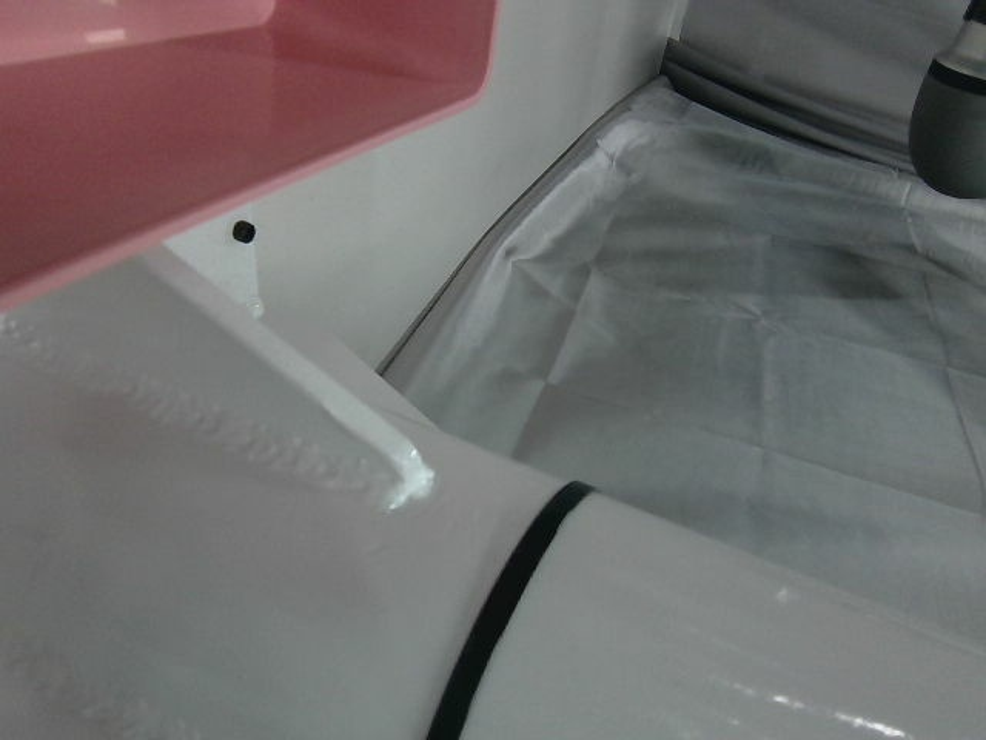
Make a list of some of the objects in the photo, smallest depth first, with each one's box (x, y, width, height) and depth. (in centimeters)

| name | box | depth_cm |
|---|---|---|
| pink plastic tray | [0, 0, 496, 307] | 21.3 |
| white fabric sheet | [387, 82, 599, 562] | 69.1 |
| dark gray rounded object | [909, 62, 77, 137] | 69.7 |

